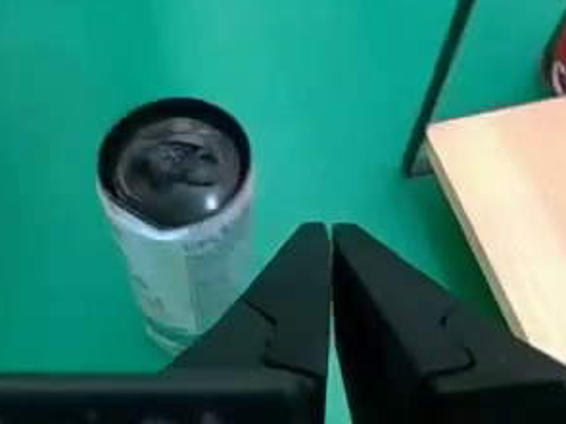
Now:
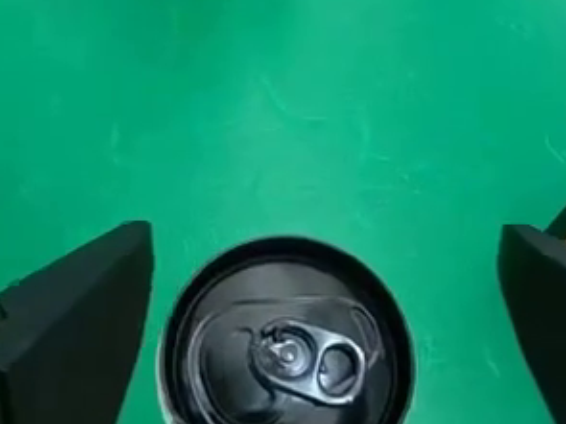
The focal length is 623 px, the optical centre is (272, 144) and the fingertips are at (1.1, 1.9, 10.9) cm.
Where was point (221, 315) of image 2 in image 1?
[137, 144]
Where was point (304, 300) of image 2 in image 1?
[188, 133]
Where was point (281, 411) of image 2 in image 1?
[174, 191]
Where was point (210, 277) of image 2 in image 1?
[131, 127]
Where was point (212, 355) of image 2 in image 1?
[131, 165]
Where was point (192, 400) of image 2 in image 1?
[122, 191]
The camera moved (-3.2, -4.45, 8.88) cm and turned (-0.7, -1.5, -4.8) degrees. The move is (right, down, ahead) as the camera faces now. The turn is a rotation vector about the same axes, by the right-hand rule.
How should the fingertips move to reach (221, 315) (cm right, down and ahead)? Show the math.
In image 1: (137, 144)
Lens distortion: small
Corrected for the turn = (137, 144) rotated by (0.7, 1.5, 4.8) degrees = (155, 126)
Parallax in y = 126 − 315 = -189 px
Pixels from centre = 126 − 144 = -18 px
Depth = (focal length × move down − pixels from centre × move ahead) ÷ parallax = (623 × (-4.45) − (-18) × 8.88) ÷ (-189) = (-2772.35 − (-159.84)) ÷ (-189) = -2612.51 ÷ (-189) = 13.8 cm
Right of the camera = (x − centre x) × depth ÷ focal length = (221 − 272) × 13.8 ÷ 623 = -1.1 cm
Down from the camera = (y − centre y) × depth ÷ focal length = (315 − 144) × 13.8 ÷ 623 = 3.8 cm
From the fingertips = (right, down, depth) − fingertips = (-1.1, 3.8, 13.8) − (1.1, 1.9, 10.9) = (-2.2, 1.9, 2.9) cm
Between the fingers? no
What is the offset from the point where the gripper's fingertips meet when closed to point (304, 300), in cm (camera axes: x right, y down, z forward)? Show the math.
In image 1: (188, 133)
Lens distortion: small
Corrected for the turn = (188, 133) rotated by (0.7, 1.5, 4.8) degrees = (206, 119)
Parallax in y = 119 − 300 = -181 px
Pixels from centre = 119 − 144 = -25 px
Depth = (focal length × move down − pixels from centre × move ahead) ÷ parallax = (623 × (-4.45) − (-25) × 8.88) ÷ (-181) = (-2772.35 − (-222)) ÷ (-181) = -2550.35 ÷ (-181) = 14.1 cm
Right of the camera = (x − centre x) × depth ÷ focal length = (304 − 272) × 14.1 ÷ 623 = 0.7 cm
Down from the camera = (y − centre y) × depth ÷ focal length = (300 − 144) × 14.1 ÷ 623 = 3.5 cm
From the fingertips = (right, down, depth) − fingertips = (0.7, 3.5, 14.1) − (1.1, 1.9, 10.9) = (-0.4, 1.6, 3.2) cm
Between the fingers? no
